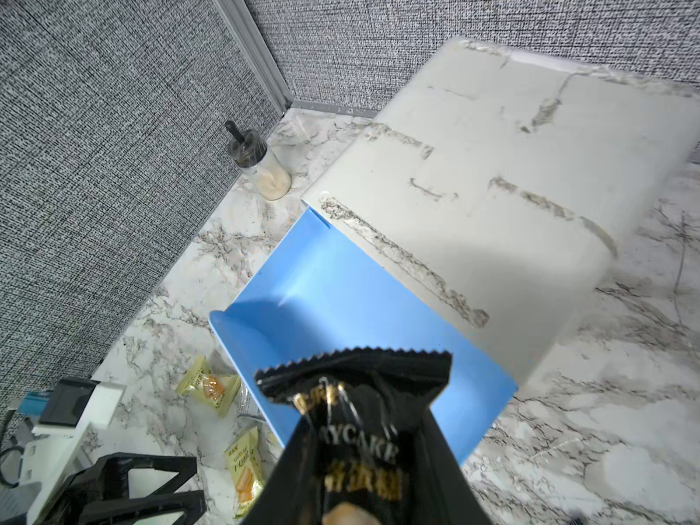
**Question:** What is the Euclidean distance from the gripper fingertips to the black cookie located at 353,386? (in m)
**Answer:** 0.027 metres

